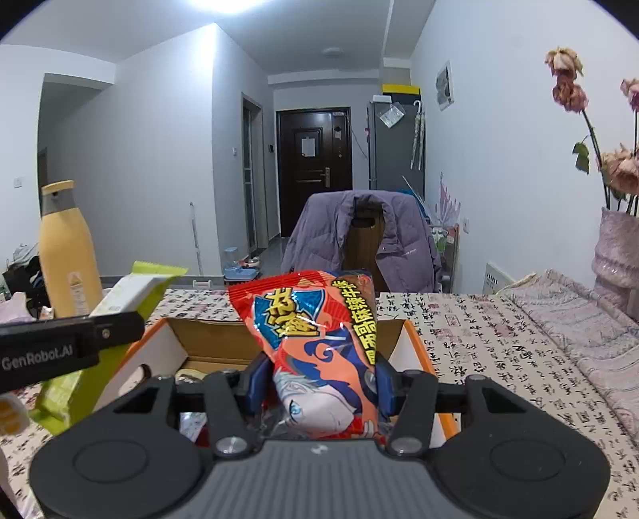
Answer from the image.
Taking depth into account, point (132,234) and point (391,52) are 11.8 ft apart.
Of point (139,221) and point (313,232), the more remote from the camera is point (139,221).
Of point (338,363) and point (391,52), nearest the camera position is point (338,363).
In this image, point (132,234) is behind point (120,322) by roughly 8.5 ft.
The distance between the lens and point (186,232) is 8.8 ft.
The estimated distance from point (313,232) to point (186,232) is 6.7 ft.
